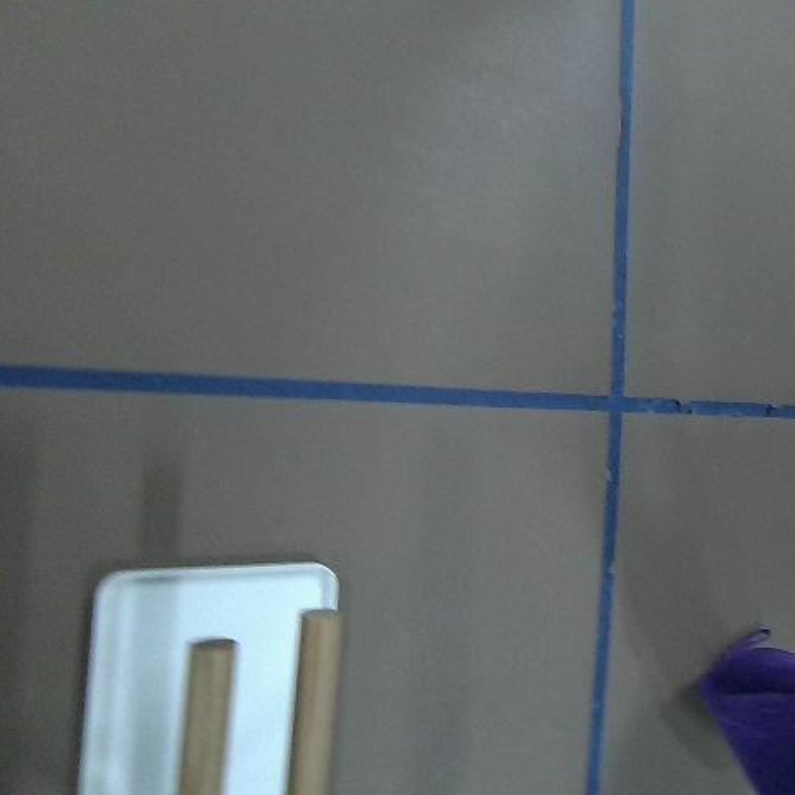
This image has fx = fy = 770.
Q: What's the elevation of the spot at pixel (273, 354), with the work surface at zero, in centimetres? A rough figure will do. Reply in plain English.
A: The spot at pixel (273, 354) is 0cm above the work surface.
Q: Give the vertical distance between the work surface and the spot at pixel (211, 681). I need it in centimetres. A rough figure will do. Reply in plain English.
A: The spot at pixel (211, 681) is 14cm above the work surface.
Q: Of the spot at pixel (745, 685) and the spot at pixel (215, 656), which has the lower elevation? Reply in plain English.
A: The one that's lower is the spot at pixel (745, 685).
